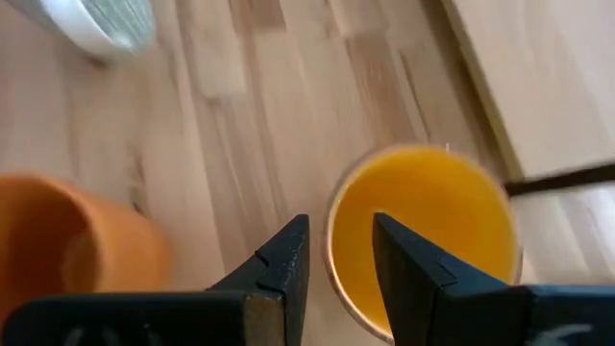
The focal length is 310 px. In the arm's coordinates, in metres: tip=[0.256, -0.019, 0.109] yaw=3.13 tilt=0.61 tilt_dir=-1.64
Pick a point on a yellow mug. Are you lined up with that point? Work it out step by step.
Yellow mug: pixel (417, 183)
Spot straight below the gripper: (320, 239)
Error right in the picture ≈ 0.043 m
Error up in the picture ≈ 0.023 m
Picture right, in the arm's axes = (cos(yaw), sin(yaw)) = (cos(3.13), sin(3.13)) = (-1.000, 0.012)
Picture up, in the arm's axes = (-sin(yaw), cos(yaw)) = (-0.012, -1.000)
Move = error right × picture right + error up × picture up = 0.043 × (-1.000, 0.012) + 0.023 × (-0.012, -1.000) = (-0.043, -0.022) m
Target = tip + move = (0.256, -0.019) + (-0.043, -0.022) = (0.213, -0.041) m
Distance to move = √((-0.043)² + (-0.022)²) = 0.048 m
Lined up (within 0.02 m)? 0.048 ≥ 0.02, so no
